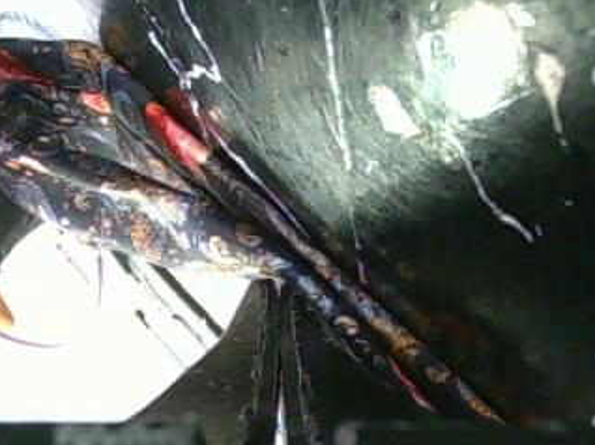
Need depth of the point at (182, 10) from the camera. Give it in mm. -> 101mm
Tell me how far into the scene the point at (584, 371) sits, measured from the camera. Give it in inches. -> 3.1in
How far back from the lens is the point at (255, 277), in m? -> 0.137m
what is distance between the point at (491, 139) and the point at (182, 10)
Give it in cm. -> 5.5cm
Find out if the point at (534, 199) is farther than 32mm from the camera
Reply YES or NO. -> YES
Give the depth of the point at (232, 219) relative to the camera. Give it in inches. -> 5.4in
